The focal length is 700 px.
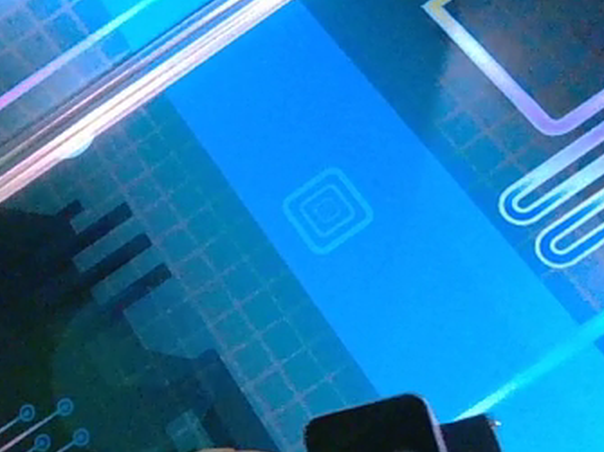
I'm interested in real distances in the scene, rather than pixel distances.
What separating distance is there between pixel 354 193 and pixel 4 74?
0.382 m

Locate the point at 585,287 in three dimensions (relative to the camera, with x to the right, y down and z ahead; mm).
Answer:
(266, 58, 695)

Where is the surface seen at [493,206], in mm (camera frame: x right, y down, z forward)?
(189, -20, 727)

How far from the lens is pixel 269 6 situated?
81.3cm

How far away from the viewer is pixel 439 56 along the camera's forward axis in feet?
2.561

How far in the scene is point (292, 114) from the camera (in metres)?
0.781

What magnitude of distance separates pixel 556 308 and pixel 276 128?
33.7 cm

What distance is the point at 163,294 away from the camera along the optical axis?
73.9 centimetres

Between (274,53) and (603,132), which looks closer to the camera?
(603,132)

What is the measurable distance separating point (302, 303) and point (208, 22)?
336 millimetres

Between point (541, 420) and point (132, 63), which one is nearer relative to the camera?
point (541, 420)

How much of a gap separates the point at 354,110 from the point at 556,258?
0.254 meters

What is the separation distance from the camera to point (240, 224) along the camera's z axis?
2.469 ft

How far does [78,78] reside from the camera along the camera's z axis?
76.5cm

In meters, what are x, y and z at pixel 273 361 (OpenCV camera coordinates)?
(-0.030, 0.136, 0.707)

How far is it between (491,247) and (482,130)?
0.411 ft

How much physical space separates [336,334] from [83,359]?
269 millimetres

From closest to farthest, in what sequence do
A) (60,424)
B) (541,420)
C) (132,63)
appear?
(541,420)
(60,424)
(132,63)

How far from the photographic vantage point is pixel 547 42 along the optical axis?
2.530 ft

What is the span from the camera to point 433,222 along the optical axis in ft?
2.394

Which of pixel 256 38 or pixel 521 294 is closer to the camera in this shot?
pixel 521 294

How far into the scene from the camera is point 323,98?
0.782m

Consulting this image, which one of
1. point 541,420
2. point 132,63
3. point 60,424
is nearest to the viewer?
point 541,420
